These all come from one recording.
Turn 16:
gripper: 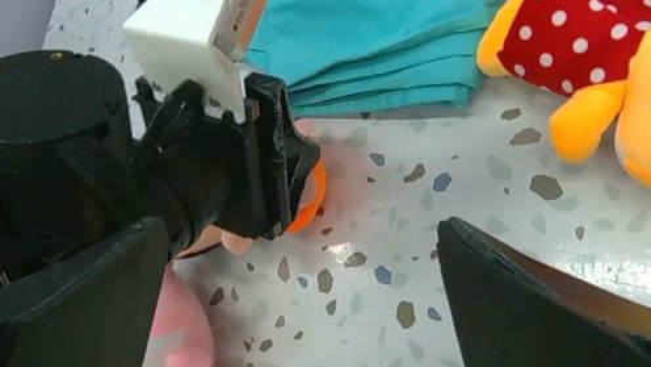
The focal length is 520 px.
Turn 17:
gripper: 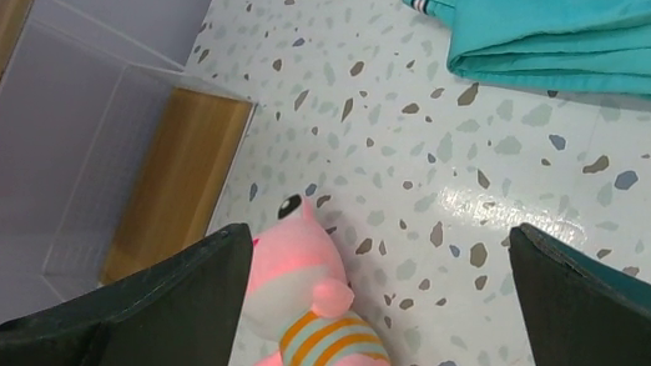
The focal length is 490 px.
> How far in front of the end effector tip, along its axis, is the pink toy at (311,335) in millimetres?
61 millimeters
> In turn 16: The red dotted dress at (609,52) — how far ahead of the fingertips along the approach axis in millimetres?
144 millimeters
